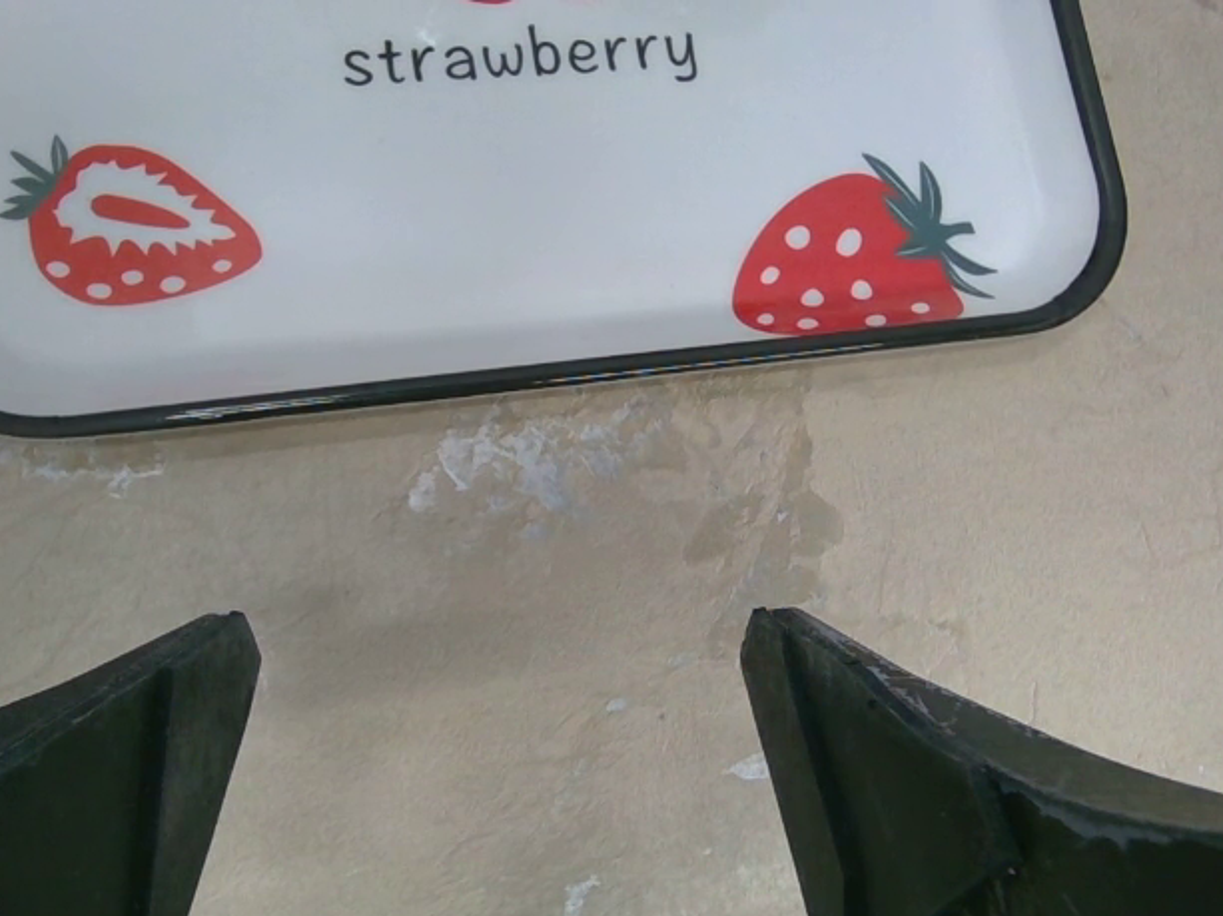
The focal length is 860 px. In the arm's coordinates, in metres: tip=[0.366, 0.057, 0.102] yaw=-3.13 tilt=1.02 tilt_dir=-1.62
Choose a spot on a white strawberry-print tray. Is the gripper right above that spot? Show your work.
White strawberry-print tray: at (232, 208)
Spot straight below the gripper: (480, 639)
Error right in the image ≈ -0.073 m
Error up in the image ≈ 0.117 m
Image right, in the arm's axes = (cos(yaw), sin(yaw)) = (cos(-3.13), sin(-3.13)) = (-1.000, -0.012)
Image up, in the arm's axes = (-sin(yaw), cos(yaw)) = (0.012, -1.000)
Move = error right * image right + error up * image up = -0.073 * (-1.000, -0.012) + 0.117 * (0.012, -1.000) = (0.074, -0.116) m
New position = tip + move = (0.366, 0.057) + (0.074, -0.116) = (0.440, -0.059) m
Distance to move = sqrt(0.074^2 + (-0.116)^2) = 0.138 m
Lined up (within 0.02 m)? 0.138 >= 0.02, so no
